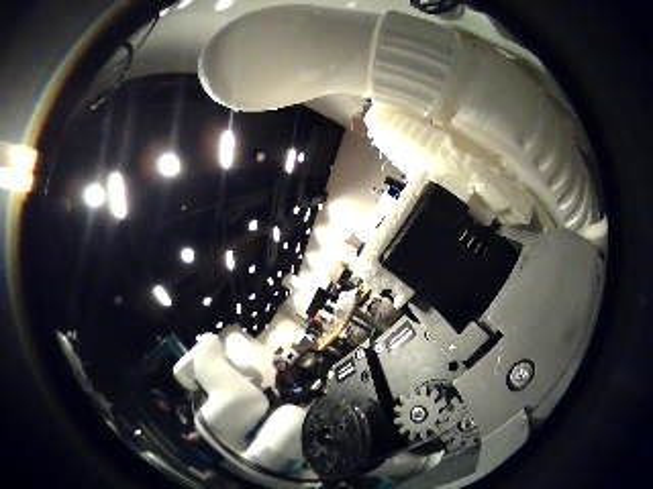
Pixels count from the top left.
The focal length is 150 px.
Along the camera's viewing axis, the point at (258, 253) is 17 ft out.
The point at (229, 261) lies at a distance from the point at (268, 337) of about 17 ft.
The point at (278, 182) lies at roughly 14 ft from the camera.
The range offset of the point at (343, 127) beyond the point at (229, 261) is 4 ft.
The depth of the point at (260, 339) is 22 ft.
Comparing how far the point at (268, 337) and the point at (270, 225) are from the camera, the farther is the point at (268, 337).
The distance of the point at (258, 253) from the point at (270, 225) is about 4 ft.
